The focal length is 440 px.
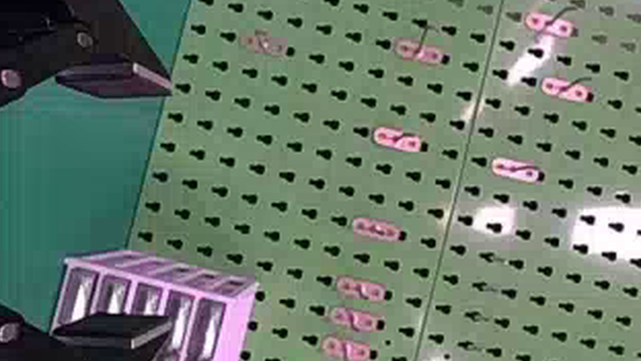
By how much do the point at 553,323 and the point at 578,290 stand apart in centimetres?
6.8

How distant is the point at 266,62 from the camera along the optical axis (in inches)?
29.18

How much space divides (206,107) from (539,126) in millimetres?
544

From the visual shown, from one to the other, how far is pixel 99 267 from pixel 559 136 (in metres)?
0.708

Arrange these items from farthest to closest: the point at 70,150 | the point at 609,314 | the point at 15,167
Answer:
the point at 609,314 > the point at 70,150 > the point at 15,167

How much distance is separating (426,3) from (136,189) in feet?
1.821

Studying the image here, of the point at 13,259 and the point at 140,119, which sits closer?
the point at 13,259

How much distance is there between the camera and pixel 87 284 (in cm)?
57.7

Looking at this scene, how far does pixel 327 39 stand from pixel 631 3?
0.511 meters

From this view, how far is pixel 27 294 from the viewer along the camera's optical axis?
1.743 feet

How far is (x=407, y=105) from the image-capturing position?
0.720 meters

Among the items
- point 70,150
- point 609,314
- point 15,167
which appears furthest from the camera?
point 609,314

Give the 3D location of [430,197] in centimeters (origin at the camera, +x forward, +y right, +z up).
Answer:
(70.8, 17.9, -2.8)

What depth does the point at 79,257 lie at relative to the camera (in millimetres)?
604

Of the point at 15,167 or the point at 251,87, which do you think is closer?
the point at 15,167

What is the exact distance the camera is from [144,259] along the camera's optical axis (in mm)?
687

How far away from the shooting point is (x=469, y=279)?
27.37 inches

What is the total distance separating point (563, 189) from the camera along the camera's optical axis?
69.4 centimetres

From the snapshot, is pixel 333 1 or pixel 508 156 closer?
pixel 508 156

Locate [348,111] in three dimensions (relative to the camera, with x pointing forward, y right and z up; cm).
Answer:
(72.6, 4.7, 11.1)

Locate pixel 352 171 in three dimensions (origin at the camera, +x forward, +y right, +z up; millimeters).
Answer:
(719, 53, 15)

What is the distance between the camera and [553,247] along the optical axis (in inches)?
27.23

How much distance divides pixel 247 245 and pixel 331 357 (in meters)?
0.228
